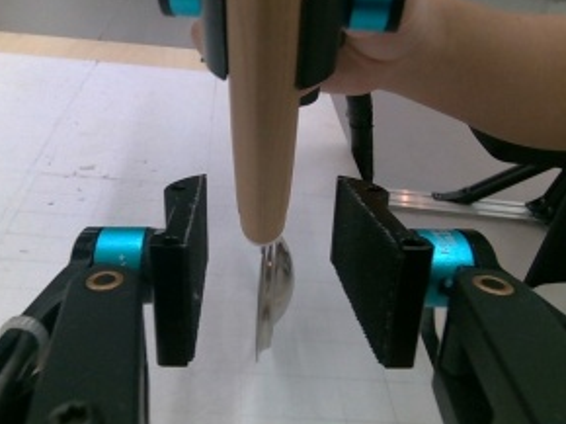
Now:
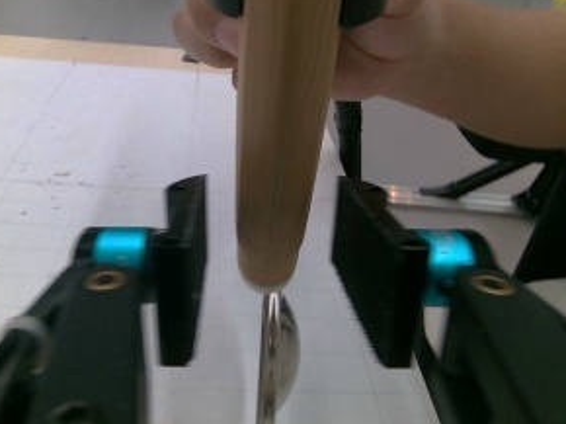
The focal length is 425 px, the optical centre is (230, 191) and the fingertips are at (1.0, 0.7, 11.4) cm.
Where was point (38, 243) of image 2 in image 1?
[65, 231]
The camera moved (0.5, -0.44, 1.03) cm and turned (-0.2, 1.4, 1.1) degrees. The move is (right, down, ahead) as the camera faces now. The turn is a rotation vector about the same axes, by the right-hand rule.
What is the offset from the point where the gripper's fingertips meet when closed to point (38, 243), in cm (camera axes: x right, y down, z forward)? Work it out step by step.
In image 1: (65, 231)
Lens distortion: small
With the camera's turn undone = (65, 231) rotated by (0.2, -1.4, -1.1) degrees = (54, 233)
Shift in x = 54 - 38 = 16 px
Pixels from centre = 54 - 230 = -176 px
Depth = (focal length * move right - pixels from centre * move ahead) / shift = (425 * 0.5 - (-176) * 1.03) / 16 = (212.5 - (-181.28)) / 16 = 393.78 / 16 = 24.6 cm
Right of the camera = (x - centre x) * depth / focal length = (38 - 230) * 24.6 / 425 = -11.1 cm
Down from the camera = (y - centre y) * depth / focal length = (243 - 191) * 24.6 / 425 = 3.0 cm
From the fingertips = (right, down, depth) - fingertips = (-11.1, 3.0, 24.6) - (1.0, 0.7, 11.4) = (-12.1, 2.3, 13.2) cm
If I closed now, would that point be between the fingertips? no
